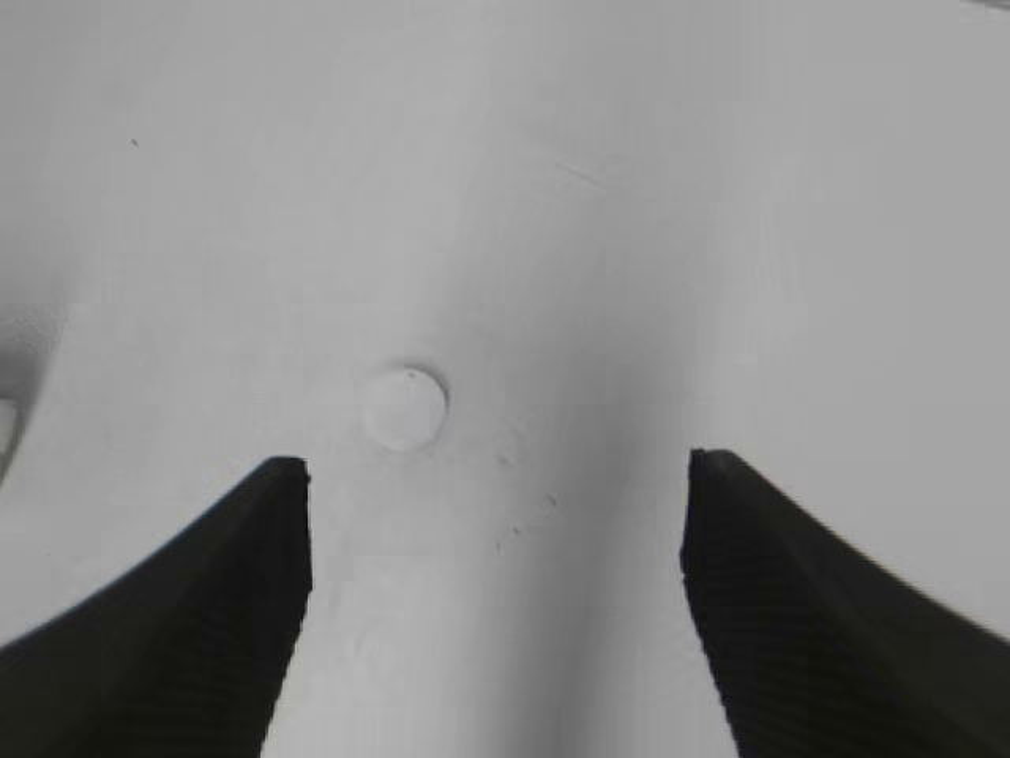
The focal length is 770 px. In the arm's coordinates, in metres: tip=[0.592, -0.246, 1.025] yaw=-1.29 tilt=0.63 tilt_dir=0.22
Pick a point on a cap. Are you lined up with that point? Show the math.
Cap: pixel (406, 408)
Spot straight below the gripper: (471, 508)
Error right in the image ≈ -0.030 m
Error up in the image ≈ 0.046 m
Image right, in the arm's axes = (cos(yaw), sin(yaw)) = (cos(-1.29), sin(-1.29)) = (0.277, -0.961)
Image up, in the arm's axes = (-sin(yaw), cos(yaw)) = (0.961, 0.277)
Move = error right * image right + error up * image up = -0.030 * (0.277, -0.961) + 0.046 * (0.961, 0.277) = (0.036, 0.042) m
New position = tip + move = (0.592, -0.246) + (0.036, 0.042) = (0.628, -0.204) m
Distance to move = sqrt(0.036^2 + 0.042^2) = 0.055 m
Lined up (within 0.02 m)? 0.055 >= 0.02, so no
